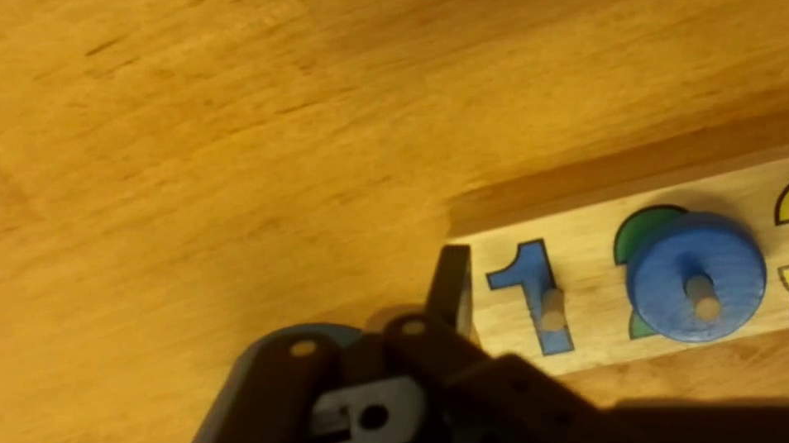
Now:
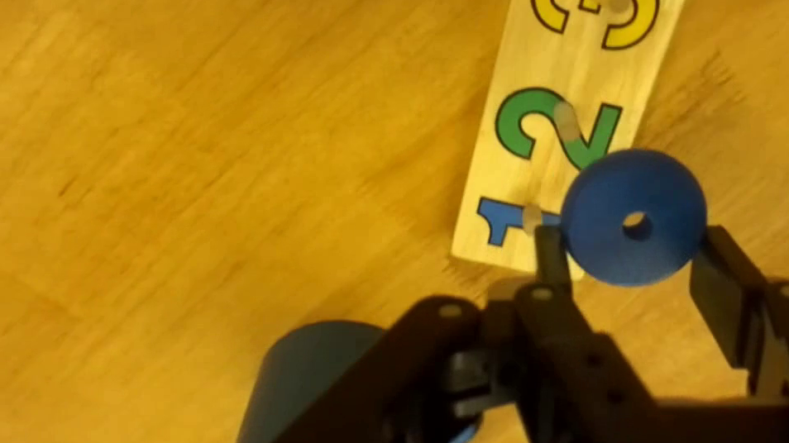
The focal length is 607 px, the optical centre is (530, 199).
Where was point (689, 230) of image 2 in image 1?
moved
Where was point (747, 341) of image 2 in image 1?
on the gripper
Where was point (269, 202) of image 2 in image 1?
[350, 159]
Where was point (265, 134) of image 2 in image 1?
[386, 75]
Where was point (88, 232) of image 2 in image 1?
[103, 114]
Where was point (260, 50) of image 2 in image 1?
out of view
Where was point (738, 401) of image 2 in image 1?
on the gripper
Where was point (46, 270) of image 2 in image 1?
[24, 142]
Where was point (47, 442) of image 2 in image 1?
out of view
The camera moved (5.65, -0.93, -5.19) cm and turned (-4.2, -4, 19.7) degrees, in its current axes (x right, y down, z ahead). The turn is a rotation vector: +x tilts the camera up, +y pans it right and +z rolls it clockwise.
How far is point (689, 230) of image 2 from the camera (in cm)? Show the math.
Same point in image 1: it moved, so can't triangulate
Depth by eye ≈ 16.5 cm
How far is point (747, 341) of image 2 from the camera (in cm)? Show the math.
Same point in image 1: it moves with the camera, so can't triangulate
Depth by eye ≈ 13.5 cm
